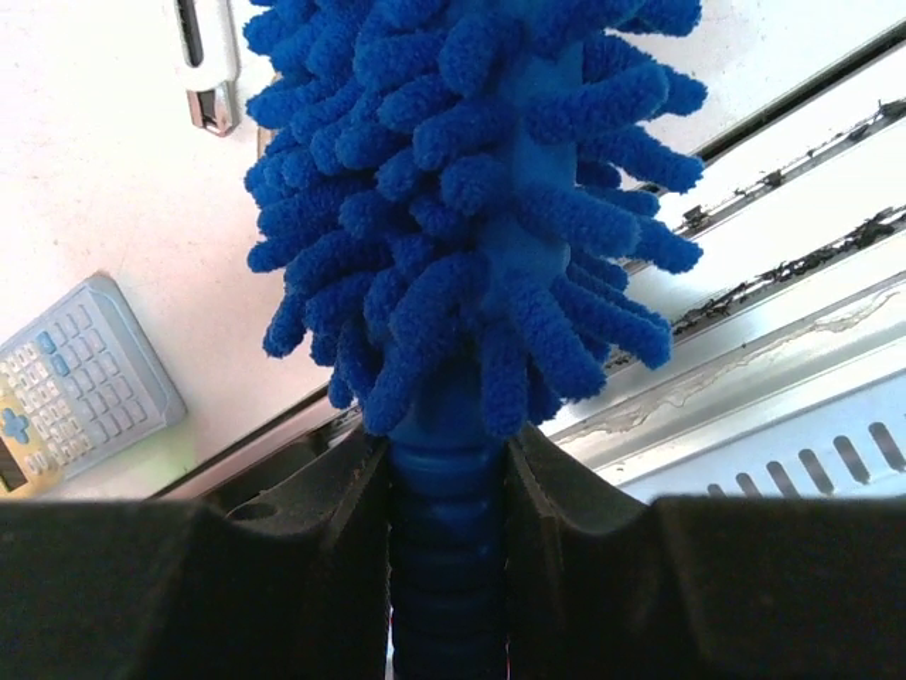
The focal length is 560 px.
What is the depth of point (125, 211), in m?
0.261
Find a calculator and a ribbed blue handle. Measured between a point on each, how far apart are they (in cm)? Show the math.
Calculator: at (87, 388), depth ≈ 27.7 cm
Ribbed blue handle: at (448, 595), depth ≈ 10.6 cm
Gap across the image ≈ 18.5 cm
Depth gap = 27.7 − 10.6 = 17.1 cm
Straight-line distance = √(gap across the image² + depth gap²) = √(18.5² + 17.1²) = 25.2 cm
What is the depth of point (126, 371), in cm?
26.7
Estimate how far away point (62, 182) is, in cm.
26.9
